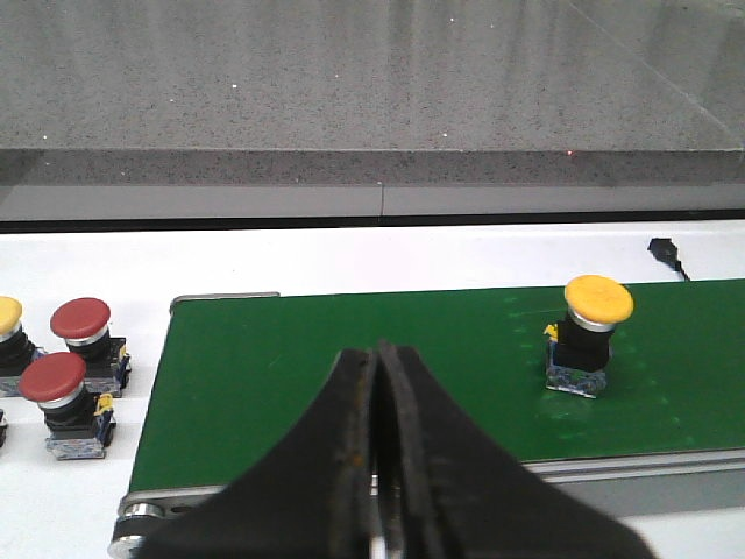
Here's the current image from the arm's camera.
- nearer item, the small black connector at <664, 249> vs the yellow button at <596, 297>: yellow button
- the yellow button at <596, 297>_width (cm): 4
